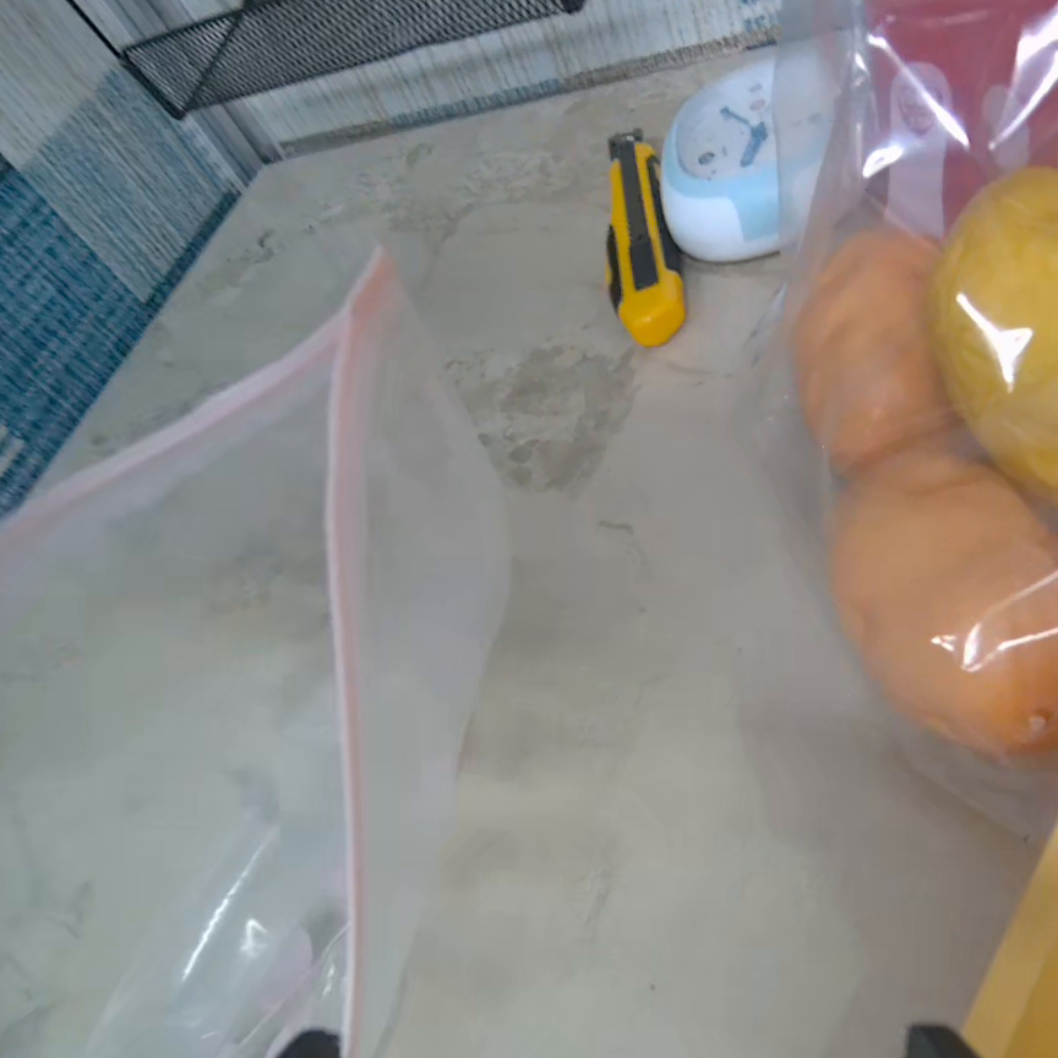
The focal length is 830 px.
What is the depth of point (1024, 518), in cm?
20.7
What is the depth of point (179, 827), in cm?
34.8
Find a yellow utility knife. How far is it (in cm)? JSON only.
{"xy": [647, 260], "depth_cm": 39.3}
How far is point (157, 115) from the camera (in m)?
0.650
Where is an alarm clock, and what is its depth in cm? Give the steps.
Location: (720, 162)
Endpoints: (690, 253), (773, 88)
Size in pixels = sqrt((773 - 690)**2 + (253 - 88)**2) = 185 px
Physical size ~ 9.0 cm
Depth = focal length * physical size / size in pixels = 830 * 9.0 / 185 = 40.4 cm
